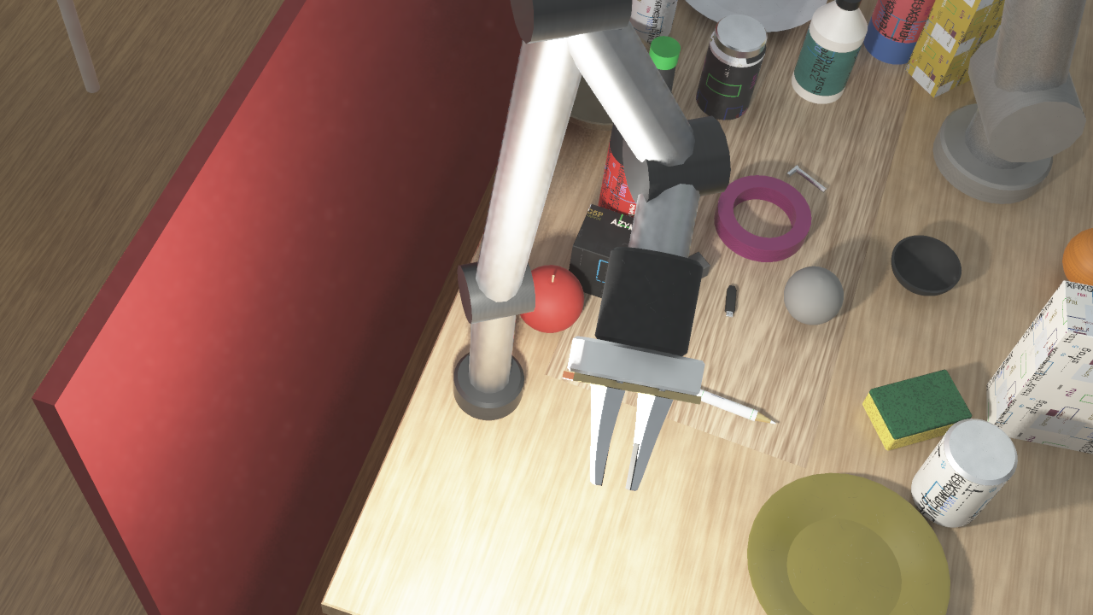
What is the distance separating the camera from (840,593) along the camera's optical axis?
127.0 centimetres

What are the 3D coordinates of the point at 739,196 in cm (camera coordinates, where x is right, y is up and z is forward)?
(23.4, 13.4, 152.6)

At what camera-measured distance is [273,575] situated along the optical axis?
183.0 cm

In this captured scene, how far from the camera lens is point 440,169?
2.091 m

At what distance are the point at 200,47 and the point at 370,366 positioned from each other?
1046 mm

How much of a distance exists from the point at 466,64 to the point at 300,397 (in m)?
0.661

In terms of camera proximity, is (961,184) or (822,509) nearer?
(822,509)

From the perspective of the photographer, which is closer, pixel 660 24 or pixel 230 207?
pixel 230 207

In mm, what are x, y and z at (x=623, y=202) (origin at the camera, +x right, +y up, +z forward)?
(86, 117, 1408)

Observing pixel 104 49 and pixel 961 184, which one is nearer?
pixel 961 184

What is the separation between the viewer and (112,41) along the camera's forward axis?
2694mm

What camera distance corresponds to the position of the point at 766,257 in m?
1.487

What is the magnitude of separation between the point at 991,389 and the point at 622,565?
1.538ft

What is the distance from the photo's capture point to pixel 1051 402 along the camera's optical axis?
51.91 inches

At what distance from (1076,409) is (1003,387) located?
0.253 ft

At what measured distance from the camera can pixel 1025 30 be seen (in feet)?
4.510

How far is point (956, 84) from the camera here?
1673 mm

